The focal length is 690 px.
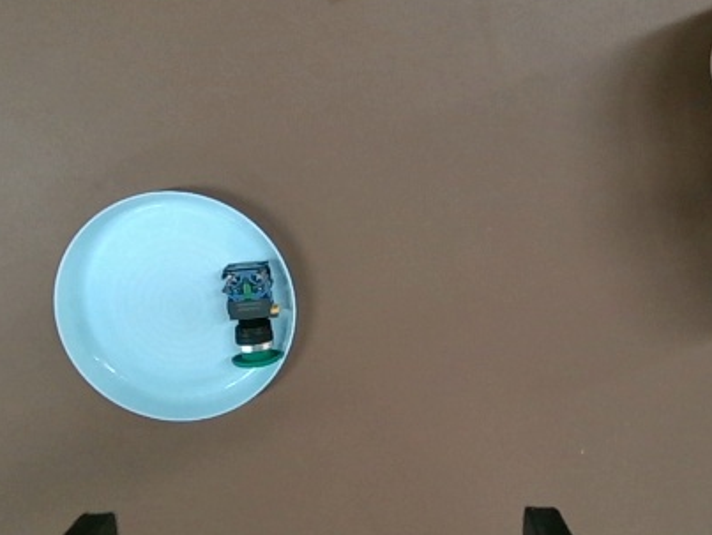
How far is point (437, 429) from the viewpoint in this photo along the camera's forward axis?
0.574 metres

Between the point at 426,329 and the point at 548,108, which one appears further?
the point at 426,329

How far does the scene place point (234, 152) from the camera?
51.9 centimetres

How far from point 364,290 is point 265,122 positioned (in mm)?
150

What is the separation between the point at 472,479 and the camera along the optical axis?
58.5cm

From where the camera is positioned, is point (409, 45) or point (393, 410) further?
point (393, 410)

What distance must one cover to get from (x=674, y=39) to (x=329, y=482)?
44.7 cm

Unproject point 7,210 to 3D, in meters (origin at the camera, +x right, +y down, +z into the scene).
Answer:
(-0.266, -0.043, 0.525)

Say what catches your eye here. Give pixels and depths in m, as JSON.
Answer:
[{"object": "light blue plate", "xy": [140, 309], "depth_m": 0.543}]

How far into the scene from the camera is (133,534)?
0.590m

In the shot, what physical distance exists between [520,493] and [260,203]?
33.1cm

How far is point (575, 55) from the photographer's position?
20.01 inches

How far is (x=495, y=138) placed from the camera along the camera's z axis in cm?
52.1

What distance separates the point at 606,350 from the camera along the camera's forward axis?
1.843 ft

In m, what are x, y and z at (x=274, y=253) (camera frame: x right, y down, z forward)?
(-0.062, -0.011, 0.528)

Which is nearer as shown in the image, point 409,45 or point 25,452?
point 409,45

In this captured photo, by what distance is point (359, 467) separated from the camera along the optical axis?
1.903ft

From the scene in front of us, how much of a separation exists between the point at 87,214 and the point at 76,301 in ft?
0.225
